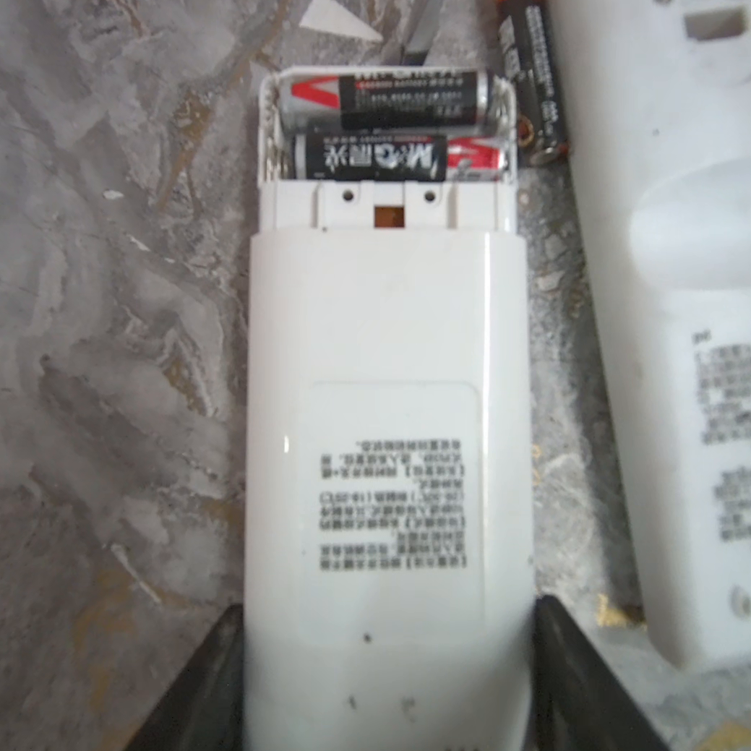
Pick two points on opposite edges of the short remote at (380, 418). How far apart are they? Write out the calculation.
Actual size ≈ 5.2 cm
Edges: (247, 418), (530, 418)
Size in pixels = 530 - 247 = 283 px
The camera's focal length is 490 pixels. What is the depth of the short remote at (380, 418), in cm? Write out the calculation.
Distance = focal length × actual size / size in pixels = 490 × 5.2 / 283 = 9.0 cm
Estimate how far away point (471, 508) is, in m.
0.086
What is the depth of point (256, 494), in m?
0.087
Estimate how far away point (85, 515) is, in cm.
10.3
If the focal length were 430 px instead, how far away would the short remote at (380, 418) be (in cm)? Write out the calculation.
Distance = focal length × actual size / size in pixels = 430 × 5.2 / 283 = 7.9 cm
